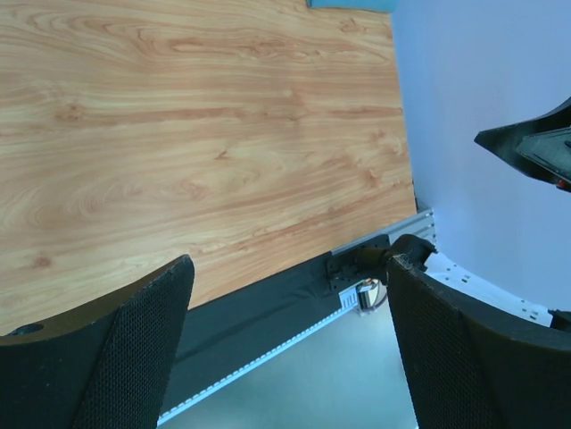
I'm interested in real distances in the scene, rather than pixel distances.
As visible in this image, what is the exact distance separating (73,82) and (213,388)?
440mm

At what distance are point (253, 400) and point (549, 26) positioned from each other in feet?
2.748

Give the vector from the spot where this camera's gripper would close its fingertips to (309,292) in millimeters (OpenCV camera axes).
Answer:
(33, 115, 476)

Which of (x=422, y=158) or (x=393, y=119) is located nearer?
(x=393, y=119)

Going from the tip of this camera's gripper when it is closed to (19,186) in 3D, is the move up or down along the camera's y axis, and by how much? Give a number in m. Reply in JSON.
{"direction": "up", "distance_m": 0.053}

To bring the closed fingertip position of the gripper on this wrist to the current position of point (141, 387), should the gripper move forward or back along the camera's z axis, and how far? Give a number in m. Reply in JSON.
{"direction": "back", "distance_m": 0.051}

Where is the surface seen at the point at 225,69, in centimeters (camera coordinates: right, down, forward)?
(-10.0, -22.3, 52.4)

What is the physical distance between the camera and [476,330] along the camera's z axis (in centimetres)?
7.8

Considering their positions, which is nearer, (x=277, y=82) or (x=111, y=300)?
(x=111, y=300)

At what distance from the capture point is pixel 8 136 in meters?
0.359

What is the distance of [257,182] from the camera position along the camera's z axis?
561 millimetres

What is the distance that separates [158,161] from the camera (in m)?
0.460

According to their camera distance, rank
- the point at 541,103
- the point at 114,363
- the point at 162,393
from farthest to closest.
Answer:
1. the point at 541,103
2. the point at 162,393
3. the point at 114,363

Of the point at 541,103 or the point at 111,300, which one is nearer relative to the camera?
the point at 111,300

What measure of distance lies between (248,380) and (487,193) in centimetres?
64.9

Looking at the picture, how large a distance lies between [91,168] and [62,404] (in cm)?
40.5

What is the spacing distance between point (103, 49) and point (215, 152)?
7.29 inches

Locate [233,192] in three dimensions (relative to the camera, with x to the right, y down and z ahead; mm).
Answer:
(-89, -37, 532)

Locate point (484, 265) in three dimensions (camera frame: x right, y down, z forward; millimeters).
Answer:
(466, 118, 837)

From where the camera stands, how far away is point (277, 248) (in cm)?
58.8

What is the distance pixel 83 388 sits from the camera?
0.231 feet

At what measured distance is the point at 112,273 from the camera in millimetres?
424

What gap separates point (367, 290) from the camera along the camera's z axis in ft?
2.339

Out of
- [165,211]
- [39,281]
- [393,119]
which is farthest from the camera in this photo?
[393,119]

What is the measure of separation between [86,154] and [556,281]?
88.9cm

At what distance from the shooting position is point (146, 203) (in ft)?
1.474

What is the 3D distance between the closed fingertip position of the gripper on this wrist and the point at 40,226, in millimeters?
356
